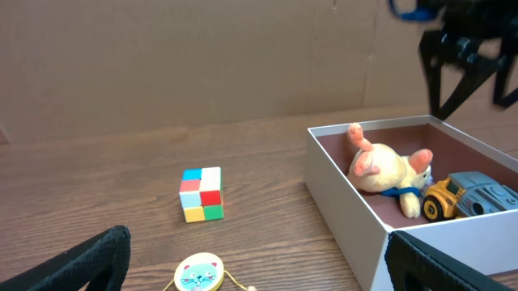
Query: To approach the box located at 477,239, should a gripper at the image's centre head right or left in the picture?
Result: right
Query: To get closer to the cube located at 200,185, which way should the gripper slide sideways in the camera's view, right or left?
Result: left
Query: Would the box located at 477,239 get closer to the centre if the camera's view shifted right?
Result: yes
